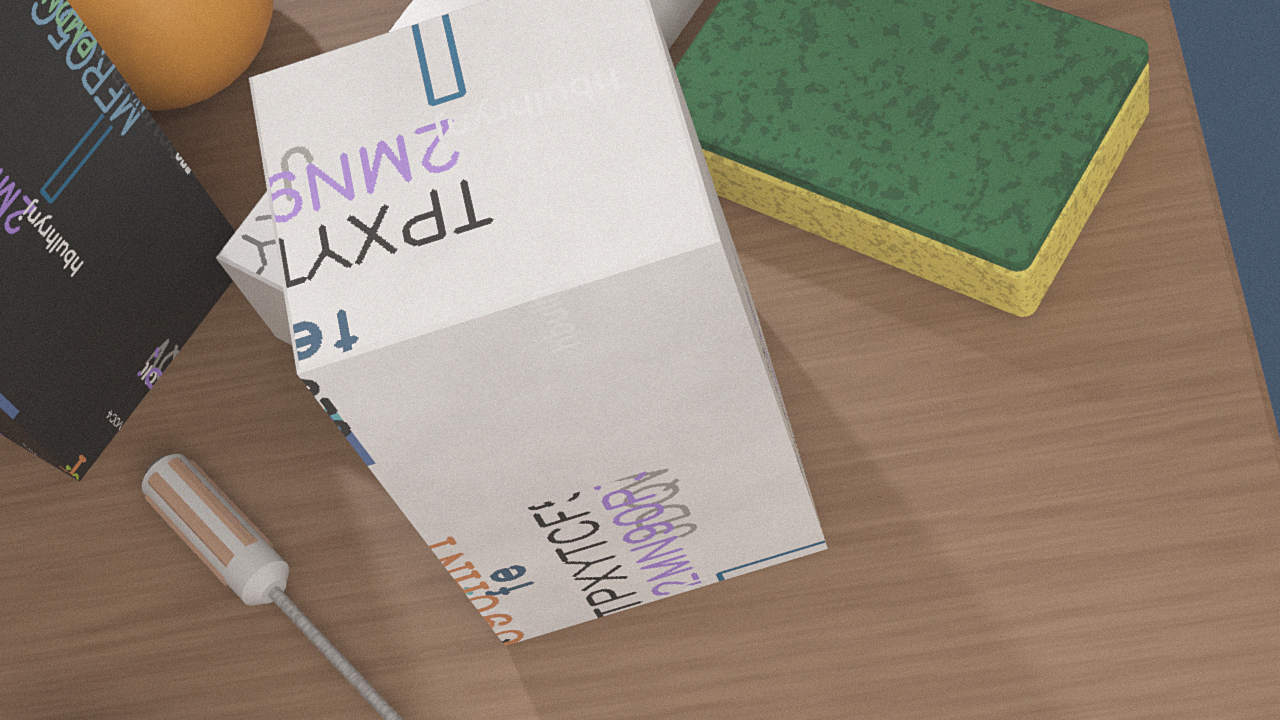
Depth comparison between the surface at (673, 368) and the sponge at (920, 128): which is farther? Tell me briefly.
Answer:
I think the sponge at (920, 128).
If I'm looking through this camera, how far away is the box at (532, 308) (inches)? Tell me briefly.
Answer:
About 13.7 inches from the camera.
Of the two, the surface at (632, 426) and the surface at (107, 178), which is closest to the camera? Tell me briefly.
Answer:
The surface at (632, 426) is nearer the lens.
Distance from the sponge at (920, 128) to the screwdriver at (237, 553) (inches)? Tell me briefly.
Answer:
Looks like 7.1 inches.
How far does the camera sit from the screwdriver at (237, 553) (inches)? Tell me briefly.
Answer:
Somewhere near 18.6 inches.
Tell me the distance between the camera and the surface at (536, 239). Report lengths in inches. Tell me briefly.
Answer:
It's roughly 13.8 inches from the lens.
